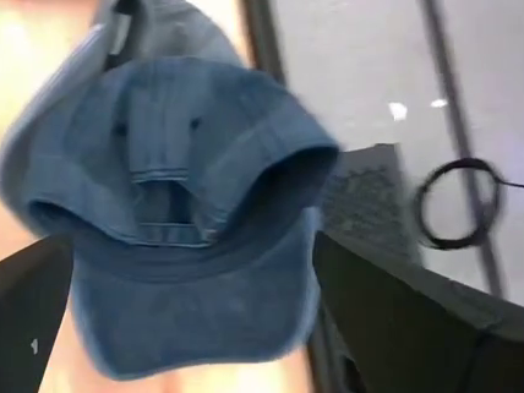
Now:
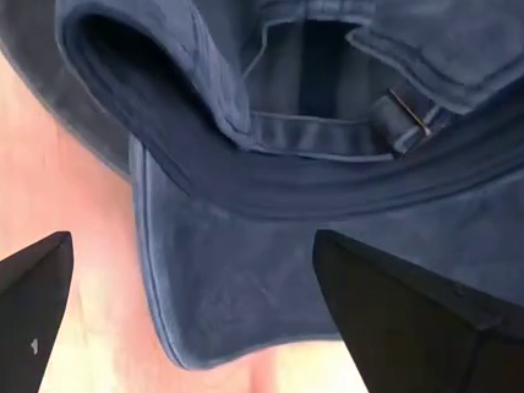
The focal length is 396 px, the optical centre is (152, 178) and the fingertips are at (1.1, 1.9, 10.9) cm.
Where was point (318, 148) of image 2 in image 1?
[179, 240]
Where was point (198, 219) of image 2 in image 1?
[105, 285]
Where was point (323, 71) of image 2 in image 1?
[182, 198]
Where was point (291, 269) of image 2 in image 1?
[174, 314]
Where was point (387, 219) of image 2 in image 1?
[220, 279]
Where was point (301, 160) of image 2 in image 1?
[170, 252]
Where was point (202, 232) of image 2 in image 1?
[110, 292]
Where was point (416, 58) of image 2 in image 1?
[205, 195]
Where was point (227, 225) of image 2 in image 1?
[126, 288]
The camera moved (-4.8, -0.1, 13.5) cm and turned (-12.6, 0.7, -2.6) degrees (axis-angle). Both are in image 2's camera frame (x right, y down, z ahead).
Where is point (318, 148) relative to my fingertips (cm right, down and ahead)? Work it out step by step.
Same point in image 1: (179, 240)
Lens distortion: small
Without the rotation = (179, 240) rotated by (12.6, -0.7, 2.6) degrees = (173, 153)
Shift in x = 173 - 318 = -145 px
Pixels from centre = 173 - 152 = 21 px
Depth = (focal length * move right - pixels from centre * move ahead) / shift = (396 * (-4.8) - 21 * 13.5) / (-145) = (-1900.8 - 283.5) / (-145) = -2184.3 / (-145) = 15.1 cm
Right of the camera = (x - centre x) * depth / focal length = (318 - 152) * 15.1 / 396 = 6.3 cm
Down from the camera = (y - centre y) * depth / focal length = (148 - 178) * 15.1 / 396 = -1.1 cm
Offset = (right, down, depth) - fingertips = (6.3, -1.1, 15.1) - (1.1, 1.9, 10.9) = (5.2, -3.0, 4.2) cm
Between the fingers? no
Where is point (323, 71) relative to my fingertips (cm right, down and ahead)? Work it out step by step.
Same point in image 1: (182, 198)
Lens distortion: small
Without the rotation = (182, 198) rotated by (12.6, -0.7, 2.6) degrees = (179, 112)
Shift in x = 179 - 323 = -144 px
Pixels from centre = 179 - 152 = 27 px
Depth = (focal length * move right - pixels from centre * move ahead) / shift = (396 * (-4.8) - 27 * 13.5) / (-144) = (-1900.8 - 364.5) / (-144) = -2265.3 / (-144) = 15.7 cm
Right of the camera = (x - centre x) * depth / focal length = (323 - 152) * 15.7 / 396 = 6.8 cm
Down from the camera = (y - centre y) * depth / focal length = (71 - 178) * 15.7 / 396 = -4.2 cm
Offset = (right, down, depth) - fingertips = (6.8, -4.2, 15.7) - (1.1, 1.9, 10.9) = (5.7, -6.1, 4.8) cm
Between the fingers? no
